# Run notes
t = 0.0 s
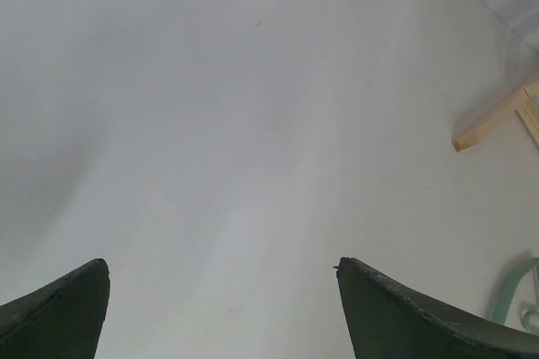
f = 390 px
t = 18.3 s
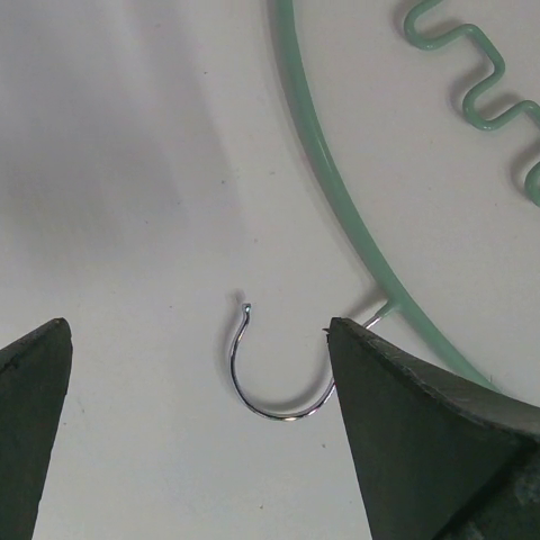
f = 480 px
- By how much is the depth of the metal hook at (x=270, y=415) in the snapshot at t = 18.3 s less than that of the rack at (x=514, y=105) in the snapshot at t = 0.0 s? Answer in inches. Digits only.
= 8.1
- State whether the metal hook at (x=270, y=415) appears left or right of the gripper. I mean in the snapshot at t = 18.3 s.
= right
